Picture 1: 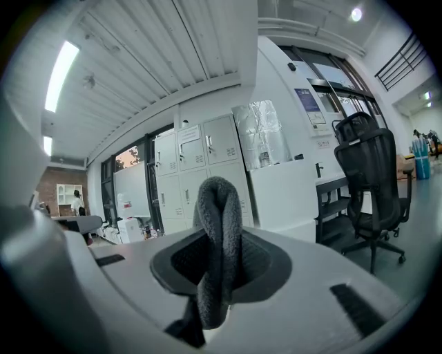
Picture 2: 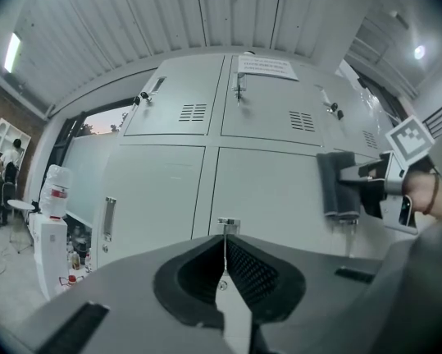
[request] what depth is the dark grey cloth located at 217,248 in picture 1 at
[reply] approx. 0.078 m
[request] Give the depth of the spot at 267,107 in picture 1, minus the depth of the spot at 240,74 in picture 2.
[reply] 0.561 m
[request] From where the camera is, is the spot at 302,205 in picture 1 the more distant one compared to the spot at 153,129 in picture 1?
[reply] nope
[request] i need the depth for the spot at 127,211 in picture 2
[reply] approx. 0.241 m
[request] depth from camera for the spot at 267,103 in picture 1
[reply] approx. 0.899 m
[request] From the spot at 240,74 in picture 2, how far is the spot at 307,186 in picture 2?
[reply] approx. 0.392 m
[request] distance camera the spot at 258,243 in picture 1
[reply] approx. 0.065 m
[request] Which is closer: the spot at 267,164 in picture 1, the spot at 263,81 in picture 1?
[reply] the spot at 267,164 in picture 1
